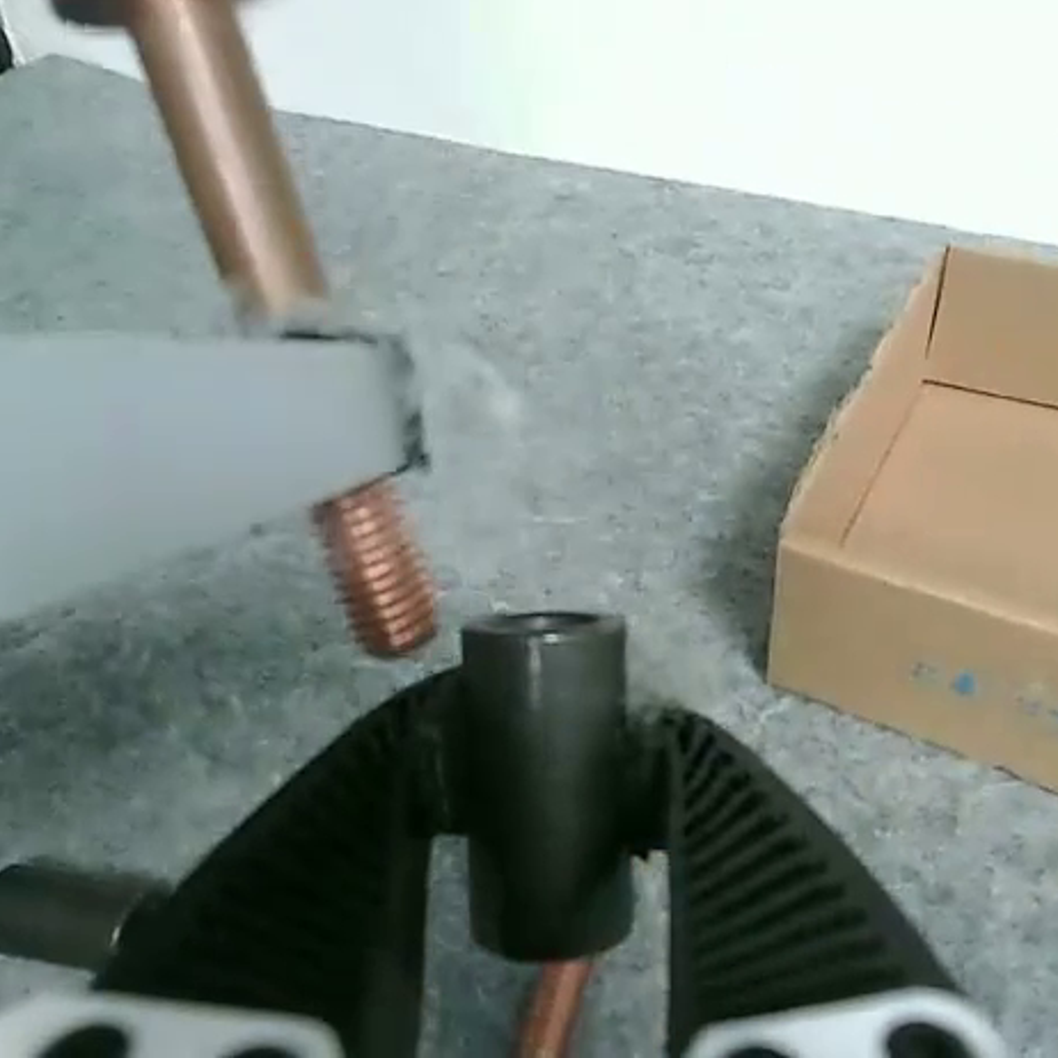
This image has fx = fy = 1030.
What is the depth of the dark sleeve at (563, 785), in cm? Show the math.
True size: about 1.7 cm
Edge pixels: (471, 788), (626, 784)
Apparent size = sqrt((626 - 471)^2 + (788 - 784)^2) = 155 px
Depth = focal length * true size / apparent size = 1030 * 1.7 / 155 = 11.3 cm
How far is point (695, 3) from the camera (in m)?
0.45
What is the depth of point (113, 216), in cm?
49.4
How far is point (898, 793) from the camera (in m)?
0.24
